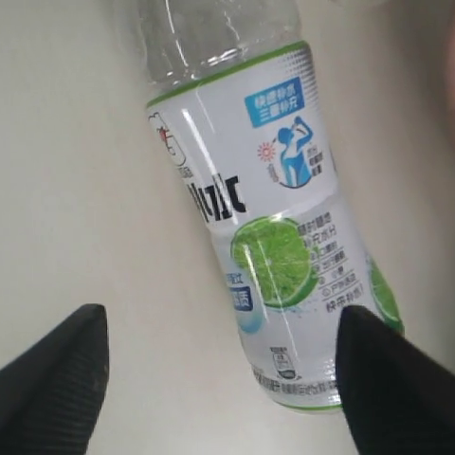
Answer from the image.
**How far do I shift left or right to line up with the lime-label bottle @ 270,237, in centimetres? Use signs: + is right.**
1.8

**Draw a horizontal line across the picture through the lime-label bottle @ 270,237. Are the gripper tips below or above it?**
below

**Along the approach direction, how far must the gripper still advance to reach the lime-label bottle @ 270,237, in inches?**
2.3

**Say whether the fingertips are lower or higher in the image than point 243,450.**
higher

